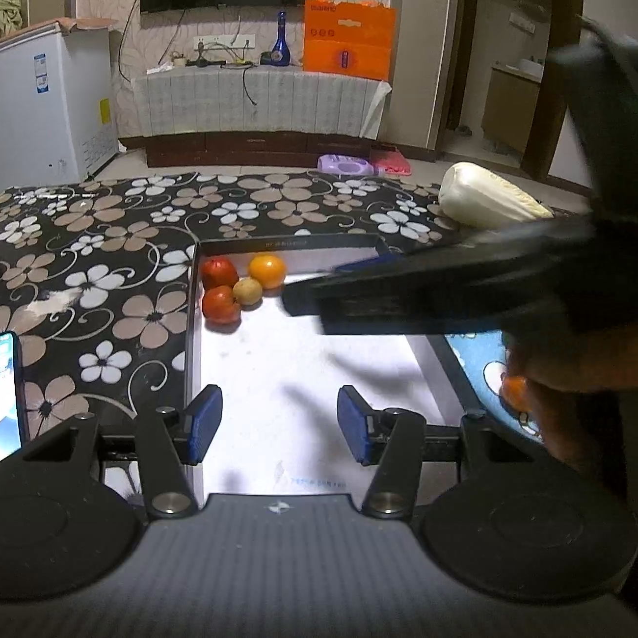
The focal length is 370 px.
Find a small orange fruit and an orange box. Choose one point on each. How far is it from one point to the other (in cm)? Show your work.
Small orange fruit: pixel (269, 269), depth ~ 31.6 cm
Orange box: pixel (348, 36), depth ~ 130.0 cm
Gap in the image plane ~ 123.2 cm
Depth gap = 130.0 - 31.6 = 98.4 cm
Straight-line distance = sqrt(gap in the image plane**2 + depth gap**2) = sqrt(123.2**2 + 98.4**2) = 157.7 cm
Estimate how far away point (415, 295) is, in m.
0.110
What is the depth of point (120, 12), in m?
1.420
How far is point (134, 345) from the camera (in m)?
0.282
